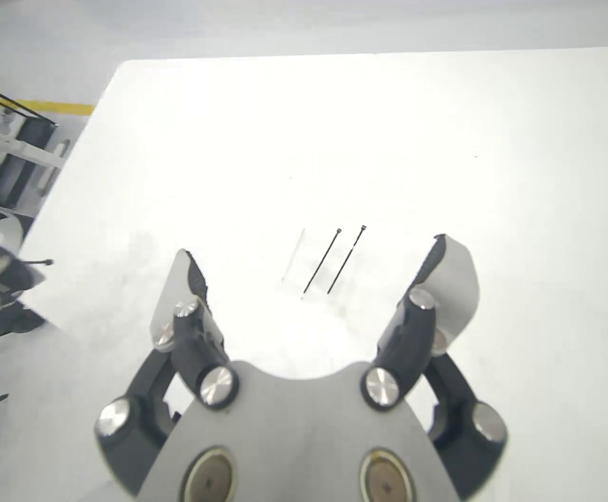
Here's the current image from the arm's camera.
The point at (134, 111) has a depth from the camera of 46 cm.
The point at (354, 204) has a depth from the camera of 29 cm.
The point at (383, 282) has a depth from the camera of 26 cm.
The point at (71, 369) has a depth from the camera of 35 cm.
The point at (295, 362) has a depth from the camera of 26 cm.
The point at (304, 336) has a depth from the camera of 27 cm.
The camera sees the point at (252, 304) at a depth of 30 cm.
